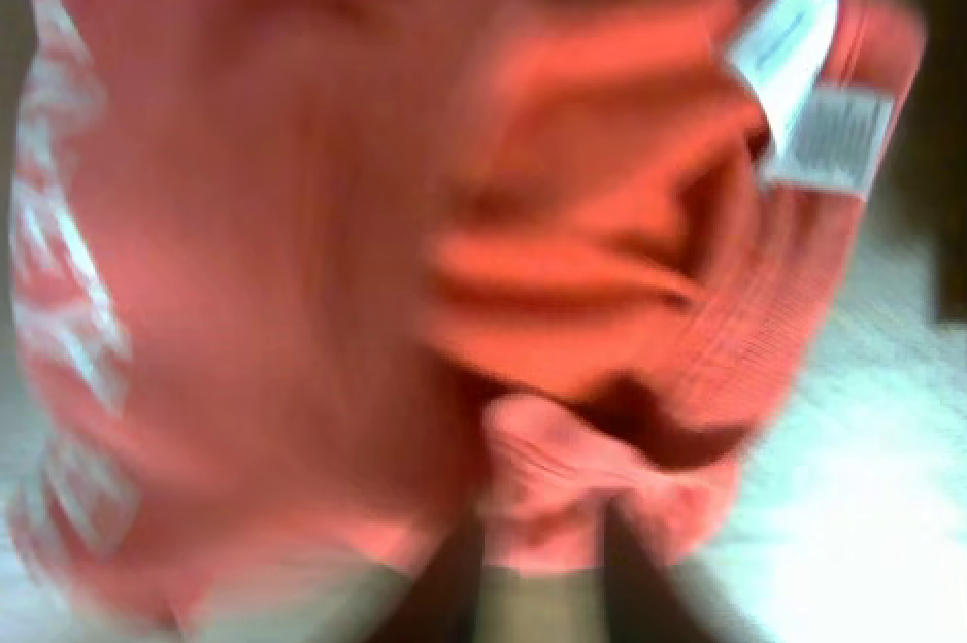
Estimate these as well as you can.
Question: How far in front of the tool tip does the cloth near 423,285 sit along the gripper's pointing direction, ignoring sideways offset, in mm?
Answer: 104 mm ahead.

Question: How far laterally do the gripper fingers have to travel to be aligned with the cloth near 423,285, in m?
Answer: For the cloth near 423,285: 0.034 m left.

